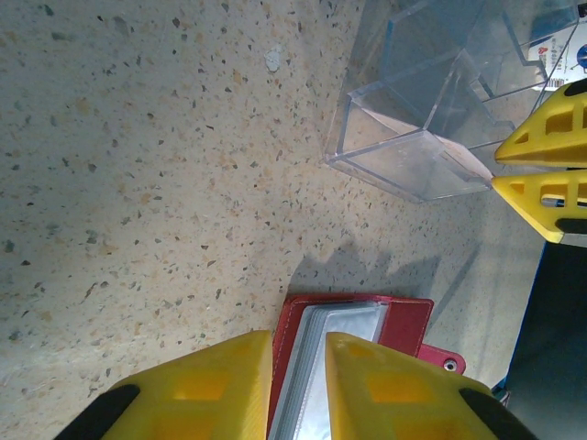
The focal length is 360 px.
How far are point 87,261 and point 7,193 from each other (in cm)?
2.8

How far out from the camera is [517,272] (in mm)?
509

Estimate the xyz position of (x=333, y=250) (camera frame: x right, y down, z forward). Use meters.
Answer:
(0.021, 0.017, 0.191)

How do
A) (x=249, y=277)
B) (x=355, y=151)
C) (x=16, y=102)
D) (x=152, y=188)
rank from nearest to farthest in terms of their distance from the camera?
(x=16, y=102) < (x=152, y=188) < (x=249, y=277) < (x=355, y=151)

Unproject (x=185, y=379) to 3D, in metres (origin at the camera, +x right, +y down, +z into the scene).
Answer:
(-0.021, 0.031, 0.069)

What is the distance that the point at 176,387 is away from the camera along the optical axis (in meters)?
0.07

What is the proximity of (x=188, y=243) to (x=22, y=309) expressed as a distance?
0.169 ft

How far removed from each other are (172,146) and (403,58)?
0.471ft

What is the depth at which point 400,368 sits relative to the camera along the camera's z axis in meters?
0.07

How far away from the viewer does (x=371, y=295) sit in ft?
0.74

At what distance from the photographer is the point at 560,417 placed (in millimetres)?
617

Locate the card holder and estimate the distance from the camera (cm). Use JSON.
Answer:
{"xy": [404, 321], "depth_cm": 25.4}

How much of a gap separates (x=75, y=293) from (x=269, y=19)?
115mm

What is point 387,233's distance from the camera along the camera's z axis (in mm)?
227

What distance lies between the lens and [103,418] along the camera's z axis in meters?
0.05

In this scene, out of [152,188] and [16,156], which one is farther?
[152,188]

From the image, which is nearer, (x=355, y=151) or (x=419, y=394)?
(x=419, y=394)

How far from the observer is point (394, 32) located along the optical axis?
0.19 meters
